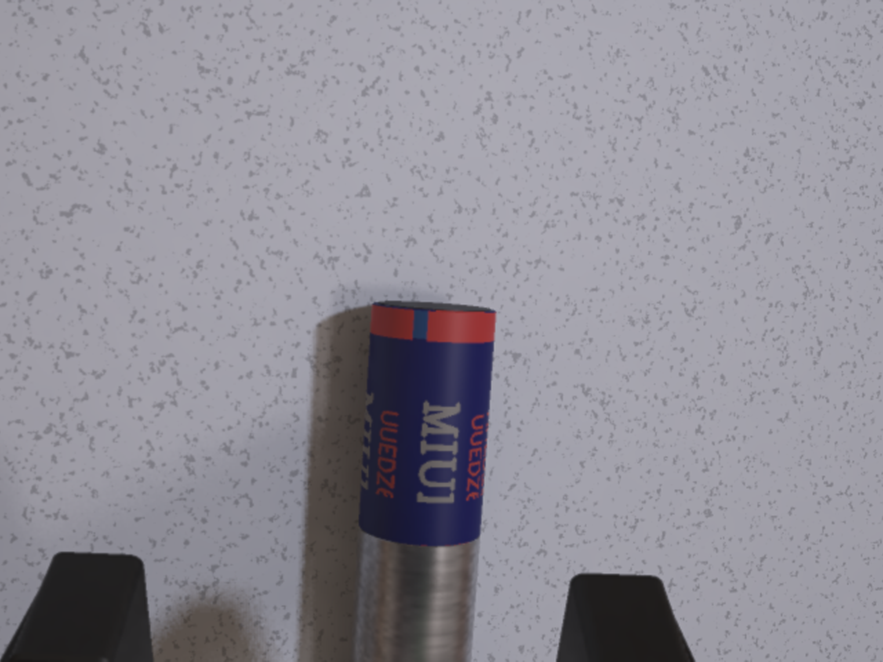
Prompt: In the end effector's frame, what is the left/right and up/down move toward the surface at (305, 189)? Tell me briefly.
Response: Slide 1.0 centimeters to the left and 3.4 centimeters up.

Prompt: What's the fingertip-to-target distance if the target is the battery? Tell me briefly.
Response: The gap is 3.8 centimeters.

Prompt: Question for the scene: gripper goes 17 centimeters ahead in its facing direction — is the surface at (240, 119) still beyond it?
Response: No

Prompt: Specify the displacement of the fingertips to the surface at (799, 222), resolved along the gripper's left-right, up-down and forward-back axes. Answer in a sentence.
Response: I'd say 8.8 centimeters to the right, 1.6 centimeters up and 9.9 centimeters forward.

